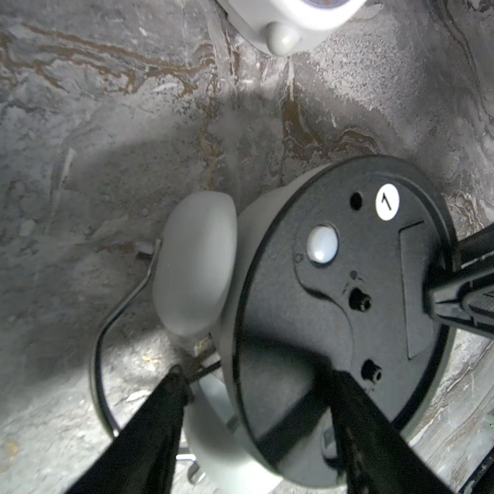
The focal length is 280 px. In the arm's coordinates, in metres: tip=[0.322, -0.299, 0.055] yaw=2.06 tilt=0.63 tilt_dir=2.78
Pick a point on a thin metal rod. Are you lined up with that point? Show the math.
Thin metal rod: pixel (110, 424)
Going straight down, the gripper lands at: (259, 390)
Gap right in the image ≈ -0.047 m
Gap up in the image ≈ -0.024 m
Image right, in the arm's axes = (cos(yaw), sin(yaw)) = (cos(2.06), sin(2.06)) = (-0.470, 0.883)
Image up, in the arm's axes = (-sin(yaw), cos(yaw)) = (-0.883, -0.470)
Move = gap right × image right + gap up × image up = -0.047 × (-0.470, 0.883) + (-0.024) × (-0.883, -0.470) = (0.043, -0.030) m
New position = tip + move = (0.322, -0.299) + (0.043, -0.030) = (0.365, -0.329) m
Length of the move = √(0.043² + (-0.030)²) = 0.052 m
Lined up (within 0.02 m)? 0.052 ≥ 0.02, so no
